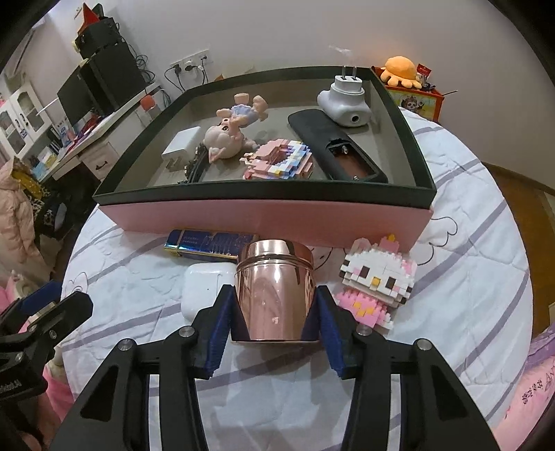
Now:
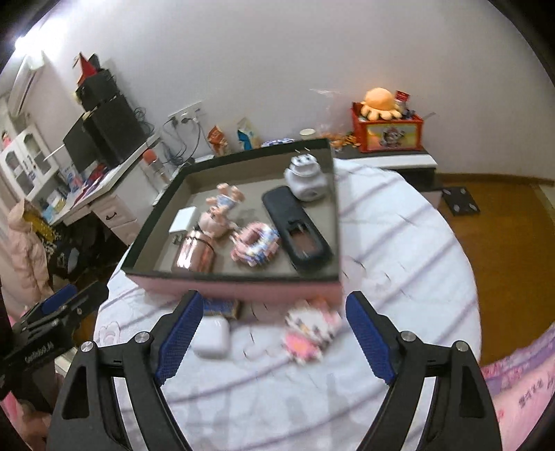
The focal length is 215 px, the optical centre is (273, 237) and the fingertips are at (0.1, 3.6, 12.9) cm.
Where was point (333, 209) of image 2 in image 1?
[380, 138]
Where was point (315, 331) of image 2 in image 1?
[390, 285]
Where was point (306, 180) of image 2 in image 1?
[349, 100]
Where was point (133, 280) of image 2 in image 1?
[110, 216]
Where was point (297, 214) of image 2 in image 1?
[337, 134]
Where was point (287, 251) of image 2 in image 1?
[325, 173]
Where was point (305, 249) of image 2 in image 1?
[353, 171]
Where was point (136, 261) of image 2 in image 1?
[117, 187]
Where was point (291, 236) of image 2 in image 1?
[332, 155]
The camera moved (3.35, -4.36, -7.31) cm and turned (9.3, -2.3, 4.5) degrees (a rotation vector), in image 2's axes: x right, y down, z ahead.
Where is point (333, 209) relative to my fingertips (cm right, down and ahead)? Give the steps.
Match in image 1: (380, 138)
Lens distortion: too large to triangulate
Depth ≈ 27.5 cm
Right of the camera ≈ 7.9 cm
Down from the camera ≈ -3.8 cm
From the fingertips = (right, down, depth) − fingertips = (7.9, -3.8, 27.5) − (0.1, 3.6, 12.9) = (7.8, -7.4, 14.6) cm
Between the fingers? no
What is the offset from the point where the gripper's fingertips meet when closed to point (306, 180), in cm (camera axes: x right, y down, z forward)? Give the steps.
Match in image 1: (349, 100)
Lens distortion: too large to triangulate
Depth ≈ 27.4 cm
Right of the camera ≈ 4.3 cm
Down from the camera ≈ -7.6 cm
From the fingertips = (right, down, depth) − fingertips = (4.3, -7.6, 27.4) − (0.1, 3.6, 12.9) = (4.2, -11.2, 14.5) cm
Between the fingers? no
